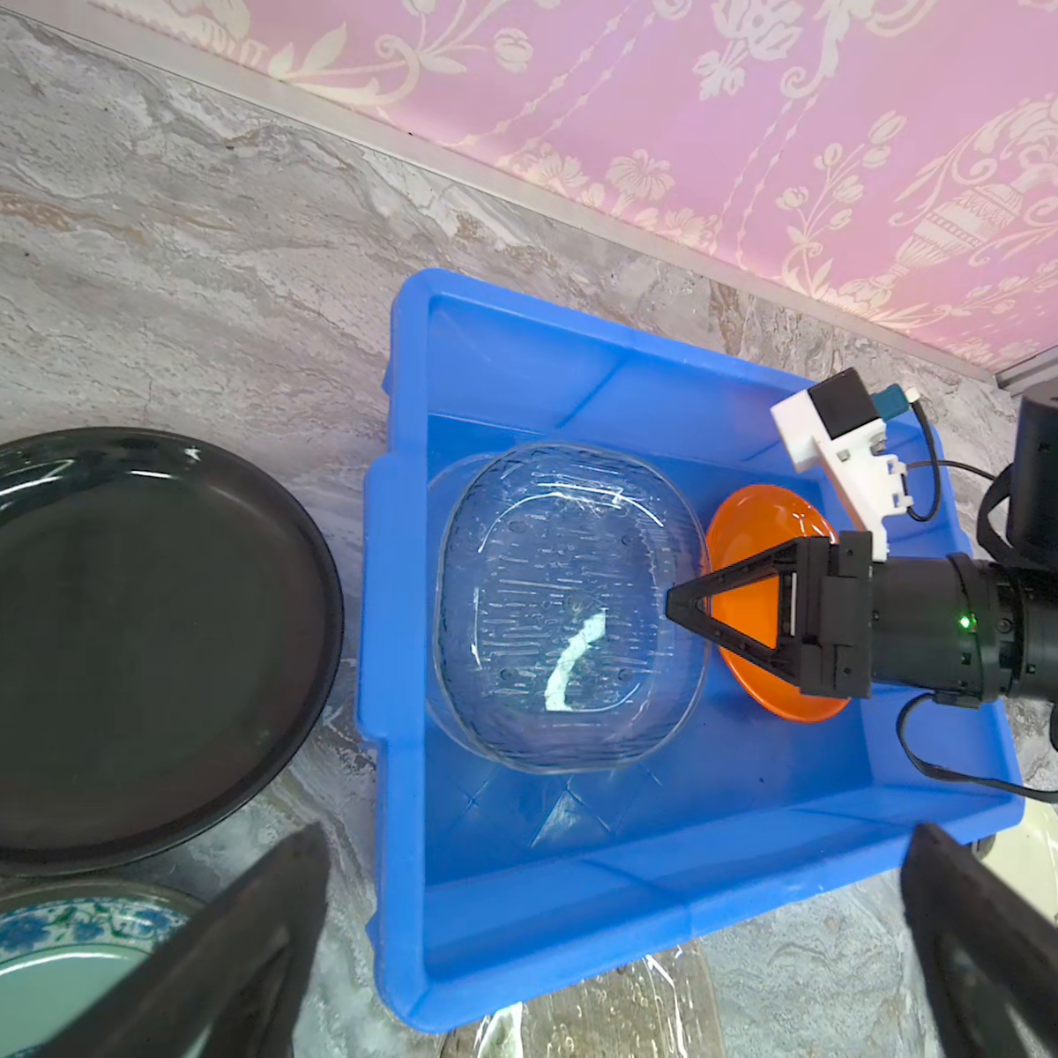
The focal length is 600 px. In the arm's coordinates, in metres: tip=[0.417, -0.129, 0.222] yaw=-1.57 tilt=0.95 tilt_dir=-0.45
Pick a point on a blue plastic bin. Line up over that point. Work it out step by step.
Blue plastic bin: pixel (542, 879)
Spot straight below the gripper: (419, 812)
Offset right in the image ≈ 0.076 m
Offset up in the image ≈ -0.033 m
Image right, in the arm's axes = (cos(yaw), sin(yaw)) = (cos(-1.57), sin(-1.57)) = (0.001, -1.000)
Image up, in the arm's axes = (-sin(yaw), cos(yaw)) = (1.000, 0.001)
Move = offset right × image right + offset up × image up = 0.076 × (0.001, -1.000) + (-0.033) × (1.000, 0.001) = (-0.033, -0.076) m
New position = tip + move = (0.417, -0.129) + (-0.033, -0.076) = (0.384, -0.205) m
Distance to move = √((-0.033)² + (-0.076)²) = 0.083 m
Lined up before the move (within 0.02 m)? 0.083 ≥ 0.02, so no
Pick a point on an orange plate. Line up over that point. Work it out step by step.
Orange plate: pixel (765, 516)
Spot straight below the gripper: (419, 812)
Offset right in the image ≈ 0.236 m
Offset up in the image ≈ 0.159 m
Image right, in the arm's axes = (cos(yaw), sin(yaw)) = (cos(-1.57), sin(-1.57)) = (0.001, -1.000)
Image up, in the arm's axes = (-sin(yaw), cos(yaw)) = (1.000, 0.001)
Move = offset right × image right + offset up × image up = 0.236 × (0.001, -1.000) + 0.159 × (1.000, 0.001) = (0.159, -0.236) m
New position = tip + move = (0.417, -0.129) + (0.159, -0.236) = (0.576, -0.365) m
Distance to move = √(0.159² + (-0.236)²) = 0.285 m
Lined up before the move (within 0.02 m)? 0.285 ≥ 0.02, so no
